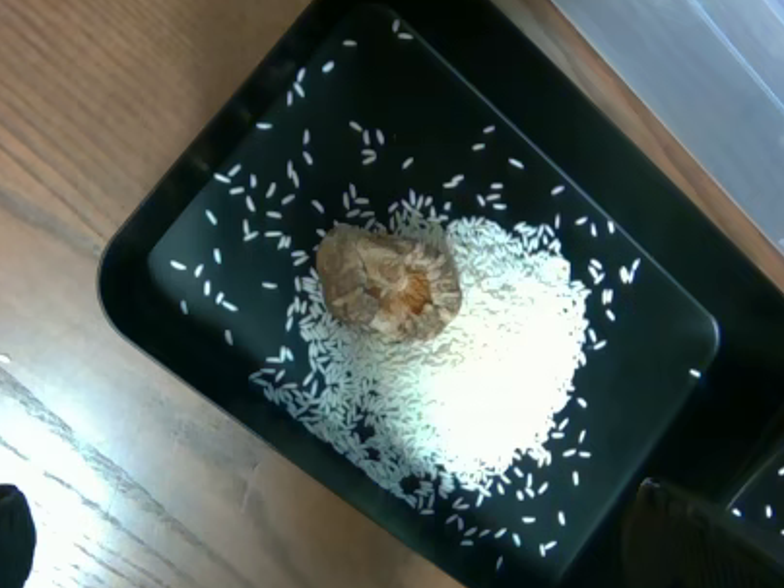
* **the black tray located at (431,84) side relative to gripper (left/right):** Right.
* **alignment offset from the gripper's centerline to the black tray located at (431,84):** Right by 46 mm, then up by 31 mm.
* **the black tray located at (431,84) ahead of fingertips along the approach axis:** 224 mm.
